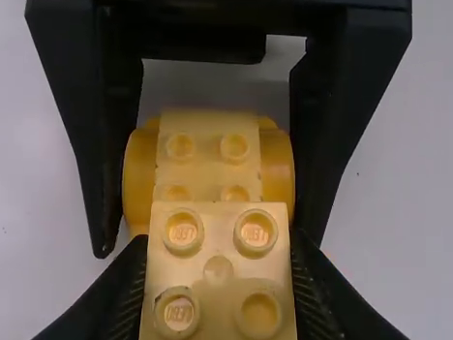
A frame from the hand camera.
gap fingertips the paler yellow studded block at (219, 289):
16 mm
